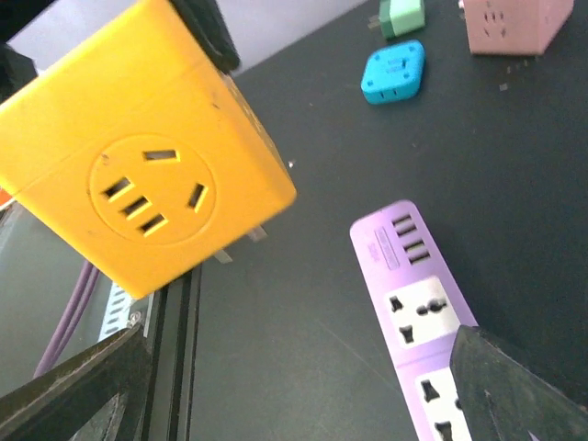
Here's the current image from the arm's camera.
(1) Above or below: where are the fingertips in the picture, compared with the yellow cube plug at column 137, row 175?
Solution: below
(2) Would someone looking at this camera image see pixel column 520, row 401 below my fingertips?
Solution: yes
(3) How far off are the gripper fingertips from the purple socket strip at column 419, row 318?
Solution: 12.8 cm
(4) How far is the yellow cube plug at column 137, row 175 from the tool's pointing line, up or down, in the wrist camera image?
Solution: 4.3 cm up
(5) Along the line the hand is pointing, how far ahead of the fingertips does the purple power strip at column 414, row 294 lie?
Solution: 10.0 cm
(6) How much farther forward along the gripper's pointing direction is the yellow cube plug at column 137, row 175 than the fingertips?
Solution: 1.3 cm
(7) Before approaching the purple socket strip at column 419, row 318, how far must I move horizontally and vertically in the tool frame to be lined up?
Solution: 6.8 cm right; 6.5 cm down
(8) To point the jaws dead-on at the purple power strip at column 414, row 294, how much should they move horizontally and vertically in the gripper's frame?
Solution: 6.8 cm right; 5.8 cm down
